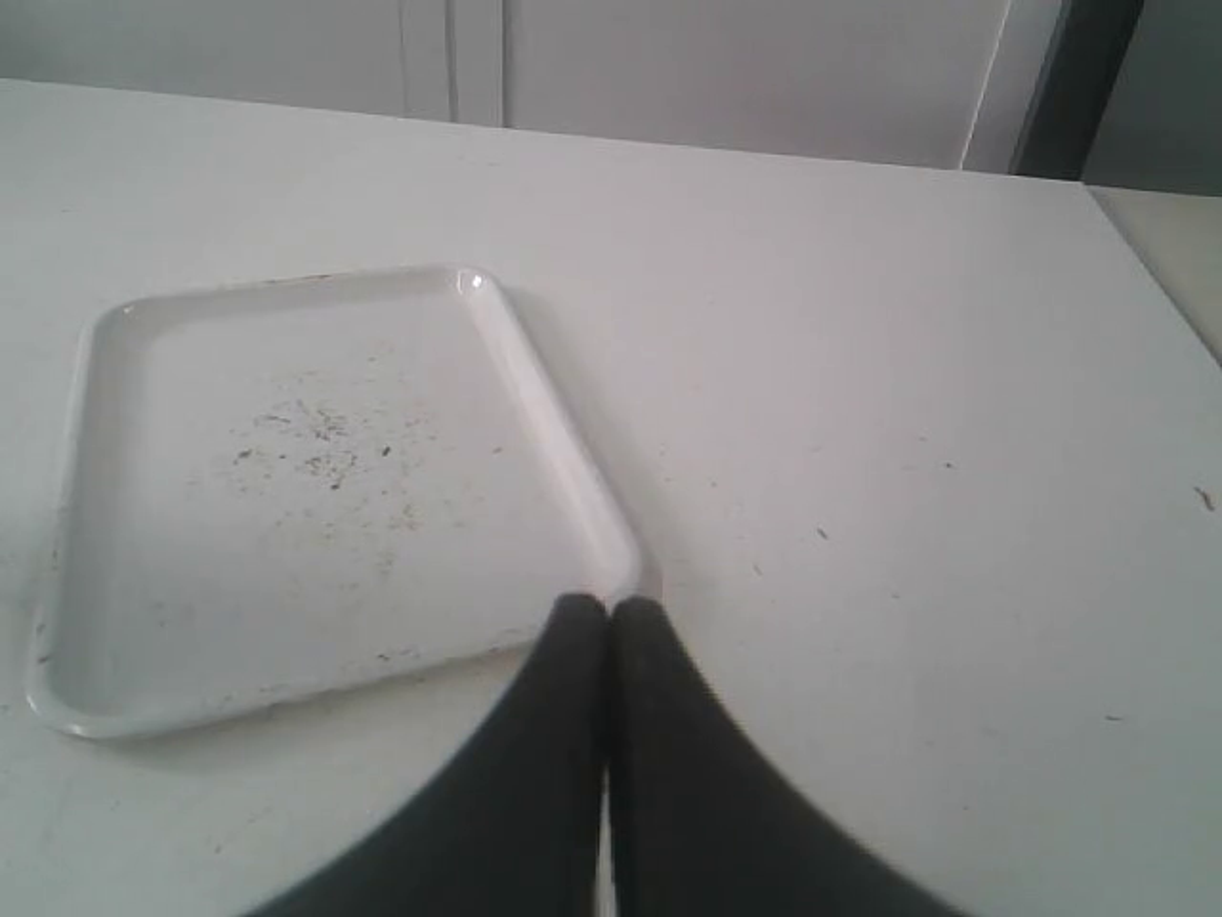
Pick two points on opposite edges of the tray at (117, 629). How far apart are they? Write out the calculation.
Physical size ≈ 19.9 cm
Edge pixels: (54, 541), (566, 416)
Apparent size = √((566 − 54)² + (541 − 416)²) = 527 px
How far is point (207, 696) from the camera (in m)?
0.298
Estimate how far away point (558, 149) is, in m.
0.677
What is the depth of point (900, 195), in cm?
63.4
